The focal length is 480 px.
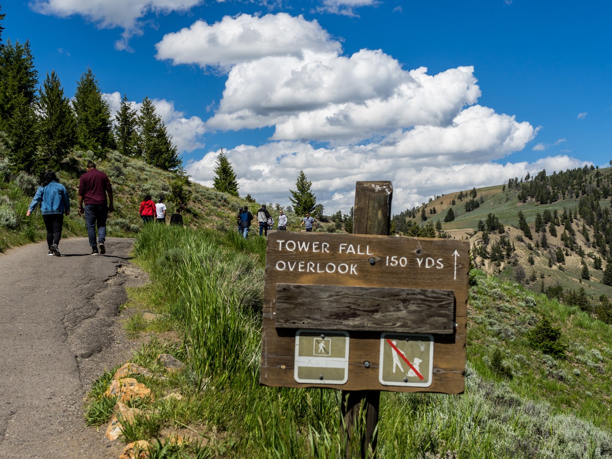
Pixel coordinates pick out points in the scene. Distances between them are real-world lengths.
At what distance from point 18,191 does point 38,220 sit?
138 inches

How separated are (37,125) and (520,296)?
24738 mm

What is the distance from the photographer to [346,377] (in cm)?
253

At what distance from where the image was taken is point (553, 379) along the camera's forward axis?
19280 millimetres

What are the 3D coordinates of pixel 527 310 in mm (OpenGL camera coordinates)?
(10460, -3863, -23730)

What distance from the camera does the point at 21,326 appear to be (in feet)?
17.1

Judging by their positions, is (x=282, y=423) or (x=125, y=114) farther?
(x=125, y=114)

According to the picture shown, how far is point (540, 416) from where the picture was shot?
8.24 m

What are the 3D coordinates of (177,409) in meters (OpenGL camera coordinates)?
(-0.93, -1.30, -3.40)

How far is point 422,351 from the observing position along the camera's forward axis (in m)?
2.59

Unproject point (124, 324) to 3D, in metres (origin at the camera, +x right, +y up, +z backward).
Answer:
(-2.17, -1.14, -5.57)

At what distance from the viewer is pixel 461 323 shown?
258cm

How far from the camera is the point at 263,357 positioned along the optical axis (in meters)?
2.53

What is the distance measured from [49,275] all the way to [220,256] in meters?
3.01

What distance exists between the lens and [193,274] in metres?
5.25

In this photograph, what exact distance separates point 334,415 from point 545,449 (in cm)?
327

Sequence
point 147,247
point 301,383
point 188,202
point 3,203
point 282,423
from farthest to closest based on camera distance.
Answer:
point 188,202 → point 3,203 → point 147,247 → point 282,423 → point 301,383

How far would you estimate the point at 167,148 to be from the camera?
4769cm

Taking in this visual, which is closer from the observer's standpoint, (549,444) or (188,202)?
(549,444)

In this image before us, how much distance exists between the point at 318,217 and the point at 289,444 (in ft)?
212

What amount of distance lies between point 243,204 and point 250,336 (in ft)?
120

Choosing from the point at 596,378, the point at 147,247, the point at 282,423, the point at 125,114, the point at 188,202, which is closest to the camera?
the point at 282,423

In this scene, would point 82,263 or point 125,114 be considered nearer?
point 82,263
